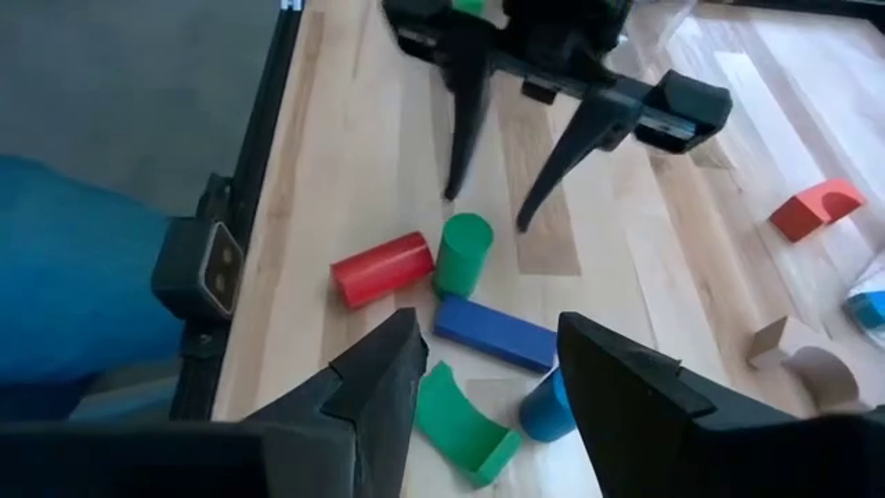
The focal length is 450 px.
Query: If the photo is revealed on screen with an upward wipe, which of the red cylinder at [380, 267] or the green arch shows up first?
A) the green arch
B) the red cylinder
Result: A) the green arch
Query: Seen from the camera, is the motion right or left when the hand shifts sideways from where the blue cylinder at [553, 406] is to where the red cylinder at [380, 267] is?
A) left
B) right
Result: A) left
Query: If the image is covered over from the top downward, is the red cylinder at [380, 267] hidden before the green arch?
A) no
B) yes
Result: B) yes
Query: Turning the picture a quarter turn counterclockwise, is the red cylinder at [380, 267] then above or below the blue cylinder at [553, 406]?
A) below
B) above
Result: A) below
